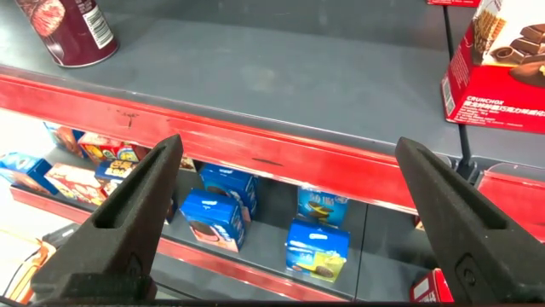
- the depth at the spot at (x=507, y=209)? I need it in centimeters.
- Approx. 19.0 centimeters
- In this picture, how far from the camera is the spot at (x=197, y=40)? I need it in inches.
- Approx. 12.4 inches
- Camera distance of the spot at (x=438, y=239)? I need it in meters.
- Approx. 0.091 meters
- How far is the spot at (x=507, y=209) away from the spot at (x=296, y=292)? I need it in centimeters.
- Approx. 45.0 centimeters
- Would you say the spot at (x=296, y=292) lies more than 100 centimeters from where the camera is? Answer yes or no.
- No
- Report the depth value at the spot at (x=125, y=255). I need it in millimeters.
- Approx. 71 millimeters
